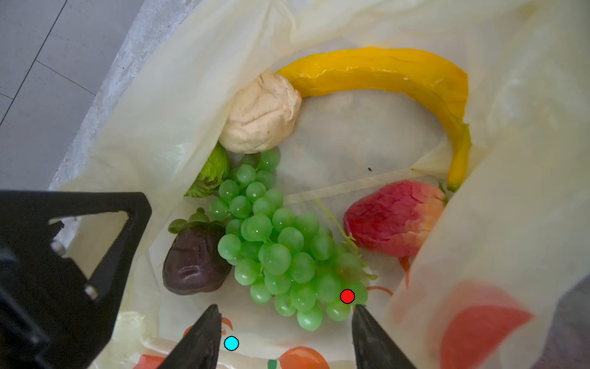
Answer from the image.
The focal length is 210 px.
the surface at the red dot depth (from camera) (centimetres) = 14
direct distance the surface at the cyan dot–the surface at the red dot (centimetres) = 13
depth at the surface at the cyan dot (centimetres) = 20
